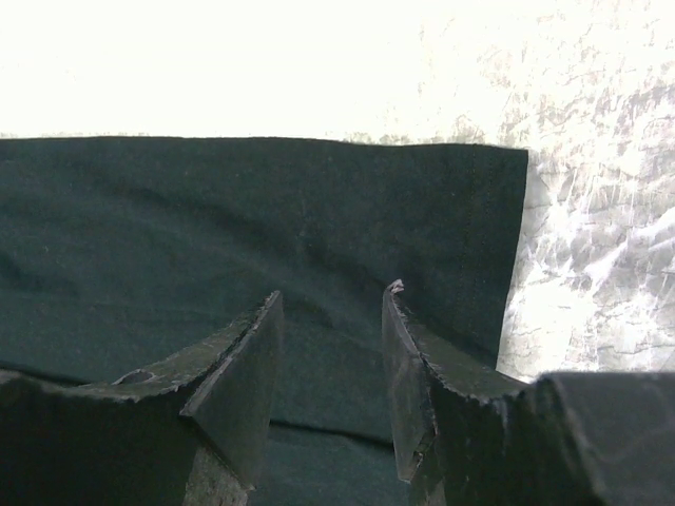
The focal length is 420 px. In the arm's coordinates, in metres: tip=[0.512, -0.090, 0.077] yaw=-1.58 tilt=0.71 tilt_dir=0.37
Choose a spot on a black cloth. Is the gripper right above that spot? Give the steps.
Black cloth: at (139, 242)
Spot straight below the gripper: (371, 264)
Offset right in the picture ~ -0.138 m
Offset up in the picture ~ 0.002 m
Picture right, in the arm's axes = (cos(yaw), sin(yaw)) = (cos(-1.58), sin(-1.58)) = (-0.009, -1.000)
Picture up, in the arm's axes = (-sin(yaw), cos(yaw)) = (1.000, -0.009)
Move = offset right * picture right + offset up * picture up = -0.138 * (-0.009, -1.000) + 0.002 * (1.000, -0.009) = (0.003, 0.138) m
Goal = tip + move = (0.512, -0.090) + (0.003, 0.138) = (0.515, 0.048) m
Distance to move = sqrt(0.003**2 + 0.138**2) = 0.138 m
Lined up (within 0.02 m)? 0.138 >= 0.02, so no
